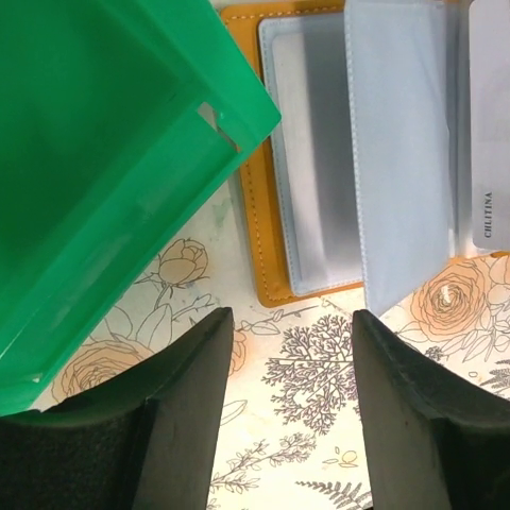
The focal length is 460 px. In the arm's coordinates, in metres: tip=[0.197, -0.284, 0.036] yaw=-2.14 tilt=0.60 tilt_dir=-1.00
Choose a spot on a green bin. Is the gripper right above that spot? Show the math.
Green bin: pixel (39, 156)
Going straight down, the gripper lands at: (271, 282)
Offset right in the picture ≈ -0.074 m
Offset up in the picture ≈ 0.050 m
Picture right, in the arm's axes = (cos(yaw), sin(yaw)) = (cos(-2.14), sin(-2.14)) = (-0.539, -0.842)
Picture up, in the arm's axes = (-sin(yaw), cos(yaw)) = (0.842, -0.539)
Move = offset right × picture right + offset up × picture up = -0.074 × (-0.539, -0.842) + 0.050 × (0.842, -0.539) = (0.082, 0.035) m
New position = tip + move = (0.197, -0.284) + (0.082, 0.035) = (0.279, -0.249) m
Length of the move = √(0.082² + 0.035²) = 0.089 m
Lined up (within 0.02 m)? 0.089 ≥ 0.02, so no
